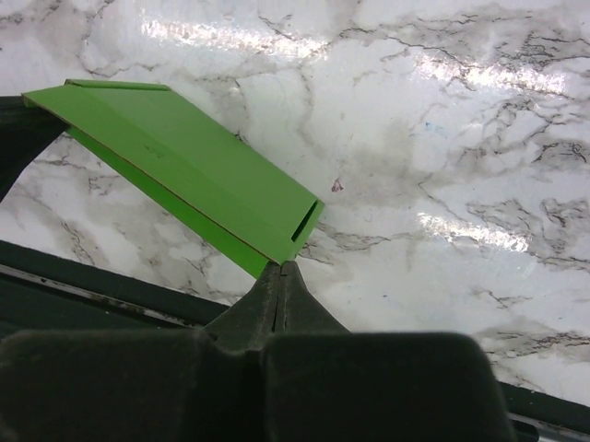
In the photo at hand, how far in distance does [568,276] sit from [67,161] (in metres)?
0.348

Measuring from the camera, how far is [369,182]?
0.226m

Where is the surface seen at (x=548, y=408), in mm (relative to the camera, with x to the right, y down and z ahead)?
(175, 129, 249)

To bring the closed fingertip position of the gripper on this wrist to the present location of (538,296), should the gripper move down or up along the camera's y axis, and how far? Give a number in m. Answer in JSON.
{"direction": "down", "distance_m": 0.027}

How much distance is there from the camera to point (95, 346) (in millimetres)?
34

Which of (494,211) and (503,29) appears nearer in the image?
(503,29)

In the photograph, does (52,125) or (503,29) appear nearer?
(52,125)

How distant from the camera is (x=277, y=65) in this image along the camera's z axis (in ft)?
0.711

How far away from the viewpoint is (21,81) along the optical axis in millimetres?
253

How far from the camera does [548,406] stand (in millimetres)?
249

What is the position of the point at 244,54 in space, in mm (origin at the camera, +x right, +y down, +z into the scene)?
(-32, -102, 219)

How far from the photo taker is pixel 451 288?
0.236 metres

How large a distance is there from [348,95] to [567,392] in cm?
24.5

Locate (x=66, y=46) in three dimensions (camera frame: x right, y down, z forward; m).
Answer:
(-0.154, -0.118, 0.239)

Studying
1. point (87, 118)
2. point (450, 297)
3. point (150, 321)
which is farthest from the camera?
point (150, 321)

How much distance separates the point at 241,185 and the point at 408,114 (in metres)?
0.108

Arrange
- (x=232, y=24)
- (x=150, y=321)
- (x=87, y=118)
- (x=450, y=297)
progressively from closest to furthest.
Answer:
(x=87, y=118) < (x=232, y=24) < (x=450, y=297) < (x=150, y=321)

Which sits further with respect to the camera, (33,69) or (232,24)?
(33,69)

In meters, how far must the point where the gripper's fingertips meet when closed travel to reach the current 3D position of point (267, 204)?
0.043

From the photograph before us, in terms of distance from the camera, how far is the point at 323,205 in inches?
9.02

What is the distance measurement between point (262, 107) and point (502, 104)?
13.9 cm

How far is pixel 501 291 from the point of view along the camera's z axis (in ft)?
0.755

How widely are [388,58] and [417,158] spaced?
0.060 meters

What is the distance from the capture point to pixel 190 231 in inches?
10.31

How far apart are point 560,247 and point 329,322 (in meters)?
0.198

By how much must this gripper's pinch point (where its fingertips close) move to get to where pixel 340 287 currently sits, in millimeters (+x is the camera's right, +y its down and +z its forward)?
(36, 25, 102)

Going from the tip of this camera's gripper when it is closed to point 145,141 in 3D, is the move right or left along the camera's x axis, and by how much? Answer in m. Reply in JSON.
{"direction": "left", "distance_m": 0.061}
